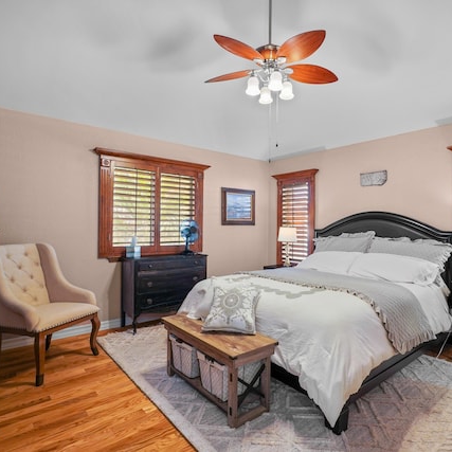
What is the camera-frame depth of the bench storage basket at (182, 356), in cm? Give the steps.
Edge pixels: (170, 334), (198, 376)
Real size parallel to the image plane ≈ 41.2 cm
Size in the image = √((198 − 170)² + (376 − 334)²) = 50 px
Focal length ≈ 320 px
Depth = focal length × real size / size in the image = 320 × 41.2 / 50 = 263.7 cm
